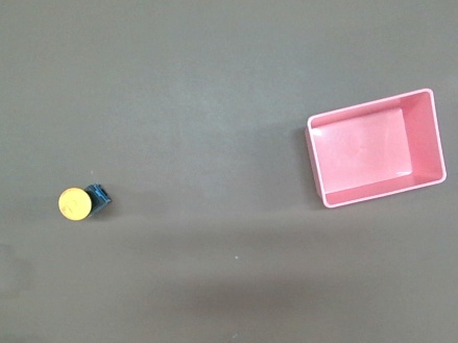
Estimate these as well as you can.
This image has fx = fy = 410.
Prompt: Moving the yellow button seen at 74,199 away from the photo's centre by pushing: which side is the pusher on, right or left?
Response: right

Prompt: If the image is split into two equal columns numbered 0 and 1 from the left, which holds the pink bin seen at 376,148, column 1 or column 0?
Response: column 1

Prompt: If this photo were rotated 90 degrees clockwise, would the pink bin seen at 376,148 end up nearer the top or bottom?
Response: bottom

